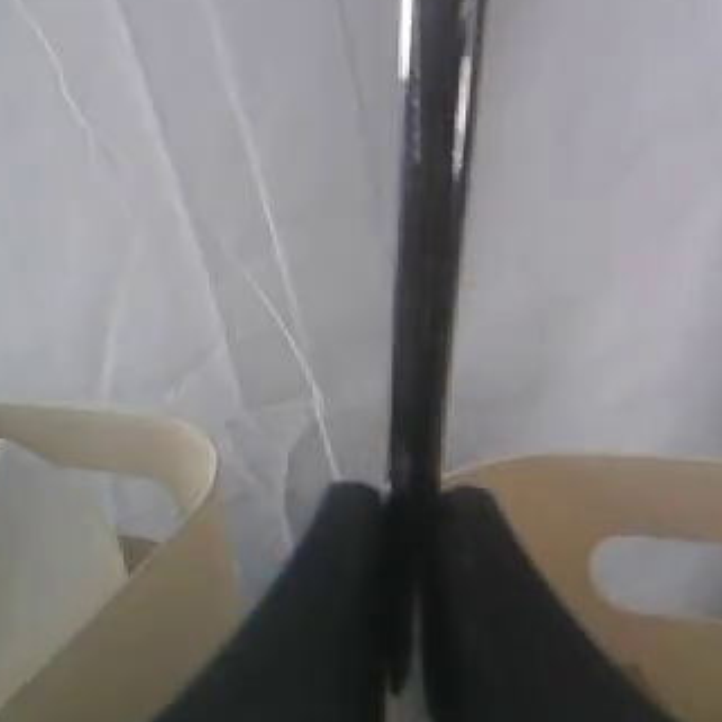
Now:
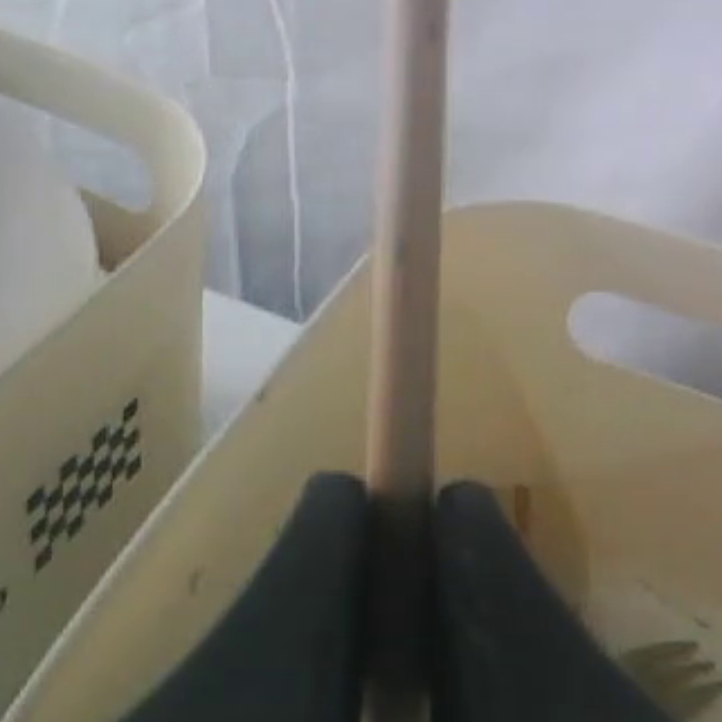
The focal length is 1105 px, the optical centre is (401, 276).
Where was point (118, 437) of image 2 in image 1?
out of view
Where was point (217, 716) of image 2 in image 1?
on the gripper
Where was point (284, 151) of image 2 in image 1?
[326, 471]
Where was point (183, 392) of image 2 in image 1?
hidden
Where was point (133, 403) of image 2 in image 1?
hidden
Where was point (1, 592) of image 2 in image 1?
out of view
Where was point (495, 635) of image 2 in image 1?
on the gripper
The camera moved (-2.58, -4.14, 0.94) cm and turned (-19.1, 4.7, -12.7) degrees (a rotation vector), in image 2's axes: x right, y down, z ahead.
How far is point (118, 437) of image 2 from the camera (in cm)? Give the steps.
In image 1: out of view, so can't triangulate
Estimated depth ≈ 34.4 cm
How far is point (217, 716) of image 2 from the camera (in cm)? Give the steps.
In image 1: it moves with the camera, so can't triangulate
Estimated depth ≈ 7.5 cm
